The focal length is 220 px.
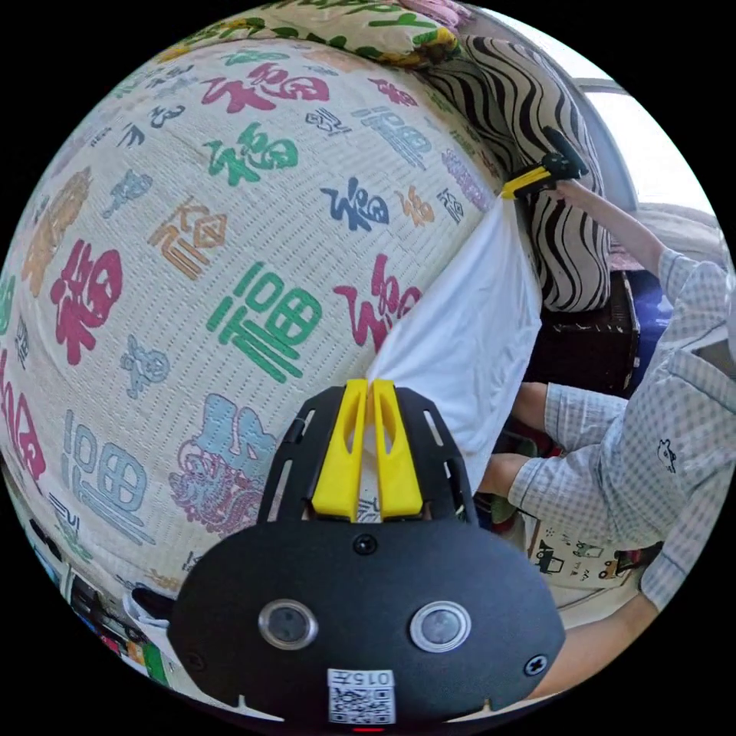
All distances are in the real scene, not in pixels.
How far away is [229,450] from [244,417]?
0.04 metres

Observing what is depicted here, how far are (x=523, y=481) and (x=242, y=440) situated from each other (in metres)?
0.79

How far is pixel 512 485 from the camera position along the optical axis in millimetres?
583

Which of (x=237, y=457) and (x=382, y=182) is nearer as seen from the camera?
(x=237, y=457)

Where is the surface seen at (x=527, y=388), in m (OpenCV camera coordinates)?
(0.653, 0.050, 0.754)

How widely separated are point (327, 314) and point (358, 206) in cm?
15.9

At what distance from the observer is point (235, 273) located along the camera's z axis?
18.4cm

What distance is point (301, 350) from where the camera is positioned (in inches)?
9.16

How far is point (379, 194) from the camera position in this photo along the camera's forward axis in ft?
0.81

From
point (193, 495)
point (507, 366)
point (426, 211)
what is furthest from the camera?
point (507, 366)

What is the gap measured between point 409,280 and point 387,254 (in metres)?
0.05

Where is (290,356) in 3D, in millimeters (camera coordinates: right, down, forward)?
(-88, -22, 227)

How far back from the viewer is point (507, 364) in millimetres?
480

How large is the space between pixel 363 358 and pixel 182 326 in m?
0.21

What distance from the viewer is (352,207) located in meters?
0.23

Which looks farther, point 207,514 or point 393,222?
point 393,222

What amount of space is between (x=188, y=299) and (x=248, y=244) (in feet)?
0.28

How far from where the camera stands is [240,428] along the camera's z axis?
0.21 meters

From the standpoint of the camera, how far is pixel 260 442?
0.722 feet

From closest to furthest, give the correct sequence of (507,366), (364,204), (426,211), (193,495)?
(193,495), (364,204), (426,211), (507,366)

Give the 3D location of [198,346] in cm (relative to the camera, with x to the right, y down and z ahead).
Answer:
(-17.7, -3.1, 17.7)

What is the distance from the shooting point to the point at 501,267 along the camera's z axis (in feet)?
1.41

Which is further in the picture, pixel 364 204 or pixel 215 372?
pixel 364 204
